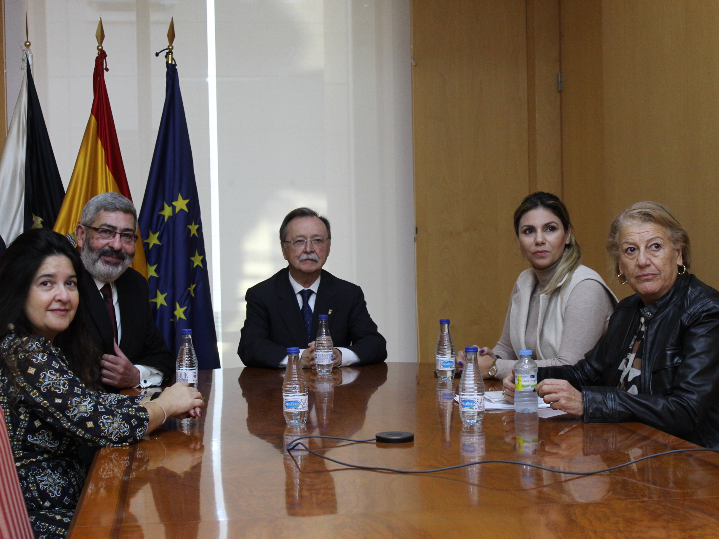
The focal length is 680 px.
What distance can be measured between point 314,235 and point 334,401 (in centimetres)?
134

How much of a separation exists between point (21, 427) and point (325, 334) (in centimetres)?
129

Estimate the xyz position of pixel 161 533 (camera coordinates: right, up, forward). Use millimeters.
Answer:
(-332, -443, 1142)

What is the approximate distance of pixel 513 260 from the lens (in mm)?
5050

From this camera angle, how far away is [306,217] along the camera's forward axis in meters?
3.52

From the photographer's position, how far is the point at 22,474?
1.75m

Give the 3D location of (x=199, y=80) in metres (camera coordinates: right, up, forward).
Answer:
(-1.13, 1.34, 4.82)

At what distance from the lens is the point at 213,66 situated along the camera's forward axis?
191 inches

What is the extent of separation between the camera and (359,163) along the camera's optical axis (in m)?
4.99

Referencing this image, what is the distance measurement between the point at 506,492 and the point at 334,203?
381 centimetres

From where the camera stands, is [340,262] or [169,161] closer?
[169,161]

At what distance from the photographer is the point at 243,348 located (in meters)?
3.19

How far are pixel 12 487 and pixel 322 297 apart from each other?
2.19 meters

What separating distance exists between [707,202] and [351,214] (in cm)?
240

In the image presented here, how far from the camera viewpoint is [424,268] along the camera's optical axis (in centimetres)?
494

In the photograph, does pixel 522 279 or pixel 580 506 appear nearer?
pixel 580 506

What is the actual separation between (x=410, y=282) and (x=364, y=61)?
165 centimetres

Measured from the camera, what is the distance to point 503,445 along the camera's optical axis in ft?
5.46

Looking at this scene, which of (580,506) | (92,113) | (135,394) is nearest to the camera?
(580,506)

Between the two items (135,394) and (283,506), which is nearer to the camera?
(283,506)

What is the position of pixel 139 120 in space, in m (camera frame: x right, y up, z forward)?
(-1.52, 1.03, 4.71)

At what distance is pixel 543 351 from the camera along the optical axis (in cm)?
282

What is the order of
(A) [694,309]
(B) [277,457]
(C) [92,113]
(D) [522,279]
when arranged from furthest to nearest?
(C) [92,113], (D) [522,279], (A) [694,309], (B) [277,457]
